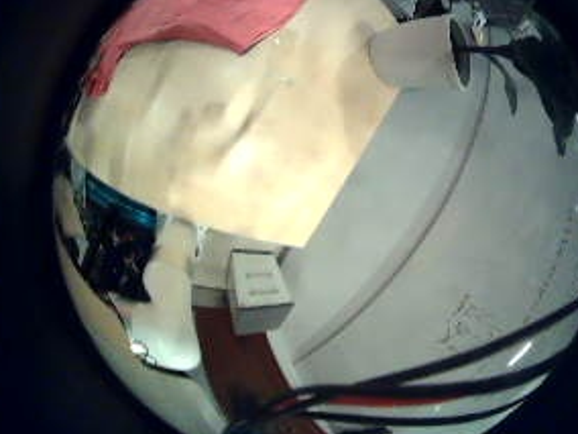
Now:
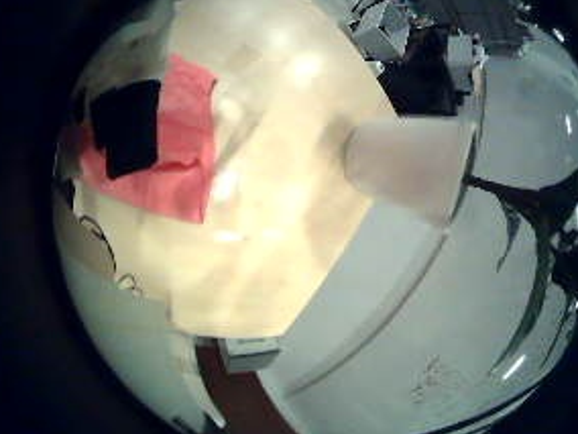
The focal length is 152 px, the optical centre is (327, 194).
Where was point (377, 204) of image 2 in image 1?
[396, 143]
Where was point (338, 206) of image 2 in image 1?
[367, 87]
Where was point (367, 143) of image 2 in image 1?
[386, 34]
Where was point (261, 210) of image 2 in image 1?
[307, 64]
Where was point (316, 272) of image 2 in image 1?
[347, 154]
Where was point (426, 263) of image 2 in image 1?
[447, 192]
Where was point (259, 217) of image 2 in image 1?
[304, 69]
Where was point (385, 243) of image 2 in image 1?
[405, 177]
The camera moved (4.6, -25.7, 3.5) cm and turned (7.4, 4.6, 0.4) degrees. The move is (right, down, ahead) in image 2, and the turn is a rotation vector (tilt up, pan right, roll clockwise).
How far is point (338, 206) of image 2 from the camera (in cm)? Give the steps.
Match in image 1: (367, 87)
Lens distortion: too large to triangulate
Depth ≈ 34.1 cm
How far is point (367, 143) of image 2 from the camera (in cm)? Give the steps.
Match in image 1: (386, 34)
Lens distortion: too large to triangulate
Depth ≈ 25.4 cm
